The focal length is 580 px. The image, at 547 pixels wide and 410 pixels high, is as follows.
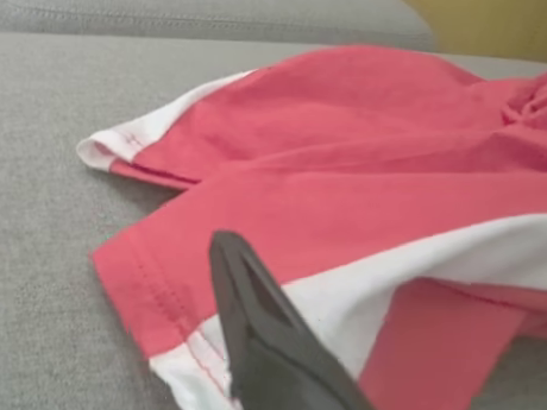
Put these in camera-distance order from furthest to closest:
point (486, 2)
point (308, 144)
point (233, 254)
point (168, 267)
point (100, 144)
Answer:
point (486, 2) → point (308, 144) → point (100, 144) → point (168, 267) → point (233, 254)

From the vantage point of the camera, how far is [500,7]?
778 millimetres

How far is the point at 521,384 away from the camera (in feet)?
0.685

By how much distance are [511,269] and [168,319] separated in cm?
9.1

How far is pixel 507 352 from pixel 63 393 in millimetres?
146

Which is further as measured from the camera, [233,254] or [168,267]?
[168,267]

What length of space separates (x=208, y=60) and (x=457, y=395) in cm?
25.1

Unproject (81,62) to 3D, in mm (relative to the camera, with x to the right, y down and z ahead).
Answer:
(-104, -80, 311)

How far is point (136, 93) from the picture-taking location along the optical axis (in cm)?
28.8

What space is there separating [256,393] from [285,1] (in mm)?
616

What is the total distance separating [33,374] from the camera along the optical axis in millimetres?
144

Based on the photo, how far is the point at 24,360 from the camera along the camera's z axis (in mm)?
146

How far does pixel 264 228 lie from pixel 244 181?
0.021 meters

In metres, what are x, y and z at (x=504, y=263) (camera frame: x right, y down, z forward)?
(0.058, 0.015, 0.175)

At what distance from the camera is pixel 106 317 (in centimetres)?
16.8

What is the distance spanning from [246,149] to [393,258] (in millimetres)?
100

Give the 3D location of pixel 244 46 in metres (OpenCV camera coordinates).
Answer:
(-0.019, -0.106, 0.400)

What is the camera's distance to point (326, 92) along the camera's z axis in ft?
0.975

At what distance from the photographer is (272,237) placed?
190mm

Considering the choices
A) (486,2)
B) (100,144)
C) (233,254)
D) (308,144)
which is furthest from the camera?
(486,2)

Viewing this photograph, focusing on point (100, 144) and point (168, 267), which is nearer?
point (168, 267)

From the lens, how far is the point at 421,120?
298mm

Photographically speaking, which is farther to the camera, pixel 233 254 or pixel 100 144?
pixel 100 144
